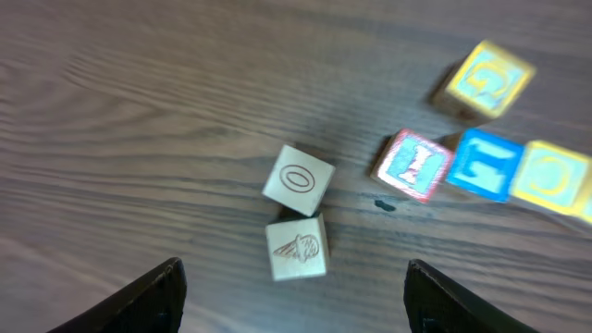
### I want to know how far the red-bordered block located at 412,166 is from the camera. (Unit: m)
0.153

### Before grasping, in my camera's picture, do I need to go up or down to point straight at the pale block located at 484,86?
up

### Does the end effector have to travel left to line up with the pale block located at 484,86? (yes/no)
No.

